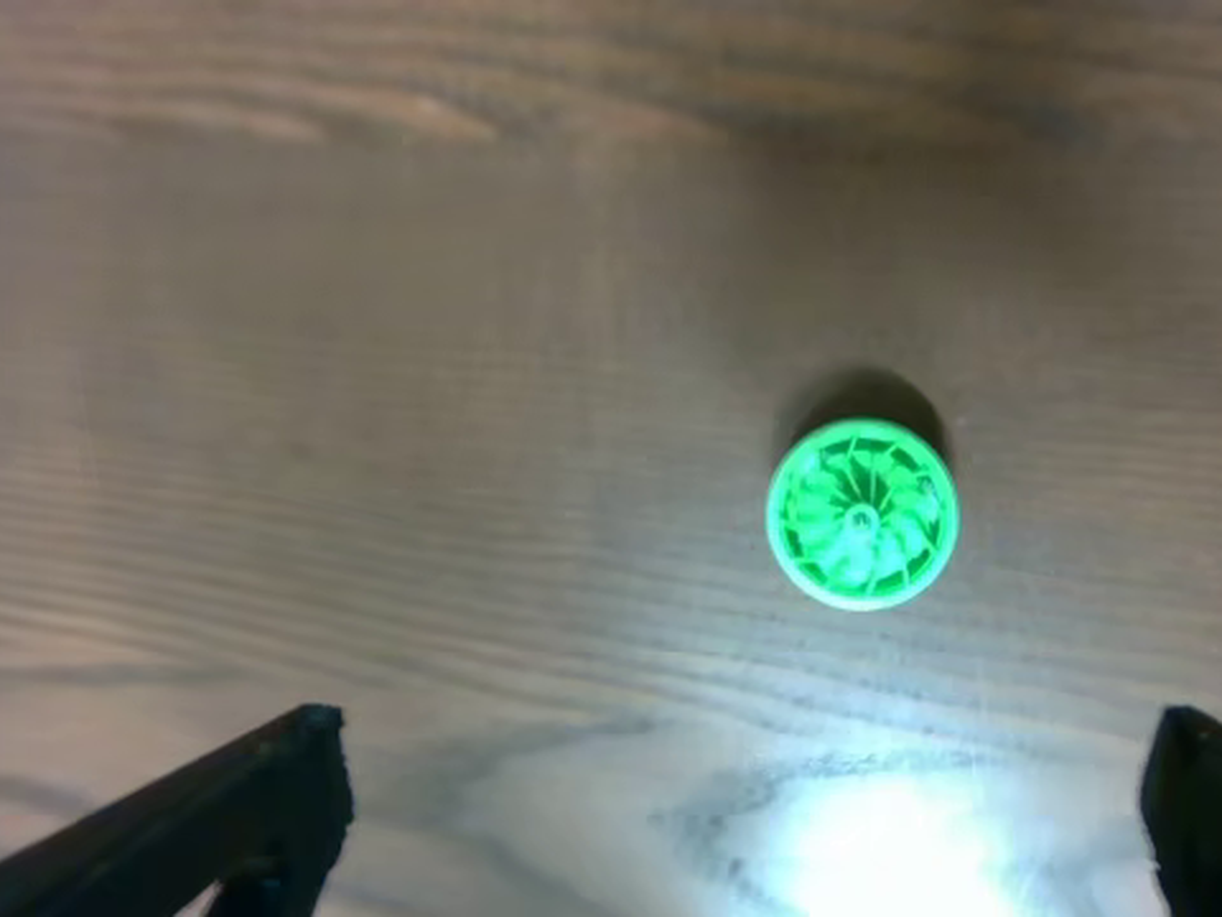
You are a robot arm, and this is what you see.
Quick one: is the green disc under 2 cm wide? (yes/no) no
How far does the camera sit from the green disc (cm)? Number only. 22.4
